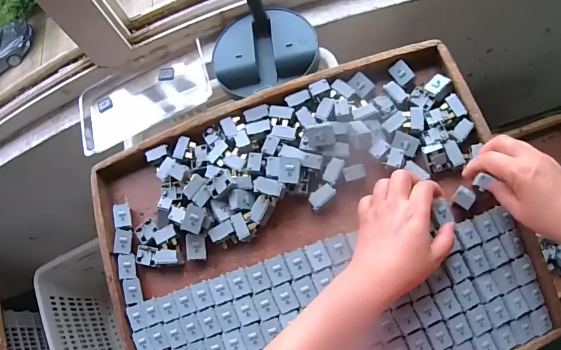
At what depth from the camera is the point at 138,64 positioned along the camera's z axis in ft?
2.19

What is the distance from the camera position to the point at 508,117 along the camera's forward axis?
1206 millimetres

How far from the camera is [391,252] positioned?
0.35m

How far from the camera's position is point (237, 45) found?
2.030 feet

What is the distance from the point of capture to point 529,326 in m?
0.37

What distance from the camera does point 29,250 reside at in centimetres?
116.9

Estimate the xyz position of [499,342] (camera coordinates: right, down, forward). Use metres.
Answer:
(0.229, 0.182, 0.371)

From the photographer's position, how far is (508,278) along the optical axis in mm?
391

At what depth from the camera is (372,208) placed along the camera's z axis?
402mm

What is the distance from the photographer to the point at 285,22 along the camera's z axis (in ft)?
2.03
